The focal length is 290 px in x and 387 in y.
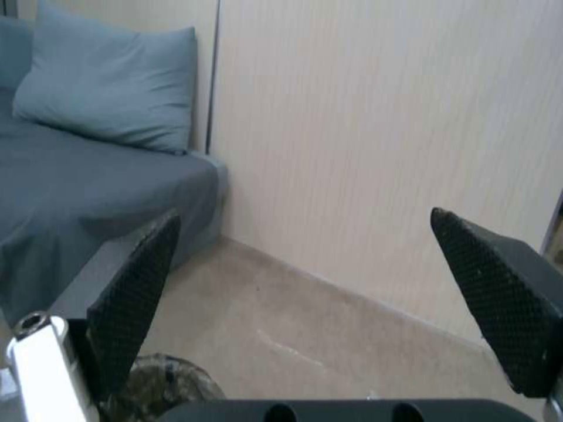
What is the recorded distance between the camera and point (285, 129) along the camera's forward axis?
3.814 ft

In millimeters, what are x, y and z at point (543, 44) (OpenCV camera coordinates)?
(754, -361, 821)

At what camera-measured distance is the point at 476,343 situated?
1.060 metres

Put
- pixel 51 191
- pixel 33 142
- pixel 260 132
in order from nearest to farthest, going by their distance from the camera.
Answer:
pixel 51 191, pixel 33 142, pixel 260 132

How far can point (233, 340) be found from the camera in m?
0.840

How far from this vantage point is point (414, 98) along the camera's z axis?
97.1cm

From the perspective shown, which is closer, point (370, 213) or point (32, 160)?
point (32, 160)

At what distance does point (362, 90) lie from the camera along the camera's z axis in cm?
102.8

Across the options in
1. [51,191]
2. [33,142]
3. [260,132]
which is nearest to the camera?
[51,191]

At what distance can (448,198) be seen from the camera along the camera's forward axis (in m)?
0.994

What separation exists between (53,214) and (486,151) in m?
1.204

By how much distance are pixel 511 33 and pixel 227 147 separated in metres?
1.036

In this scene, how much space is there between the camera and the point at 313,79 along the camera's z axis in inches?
42.63

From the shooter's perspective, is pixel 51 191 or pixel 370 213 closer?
pixel 51 191

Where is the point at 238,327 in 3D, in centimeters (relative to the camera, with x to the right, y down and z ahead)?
(-13.4, 27.1, 88.5)

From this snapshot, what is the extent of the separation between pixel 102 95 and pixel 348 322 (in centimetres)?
112.5

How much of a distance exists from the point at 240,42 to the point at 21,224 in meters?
0.873

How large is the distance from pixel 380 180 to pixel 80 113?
1.137 meters

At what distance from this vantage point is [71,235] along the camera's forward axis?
0.613 m

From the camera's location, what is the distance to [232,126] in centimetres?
124.6

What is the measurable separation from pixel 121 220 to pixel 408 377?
2.880ft

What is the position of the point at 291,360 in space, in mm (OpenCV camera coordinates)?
(26, 320, 819)
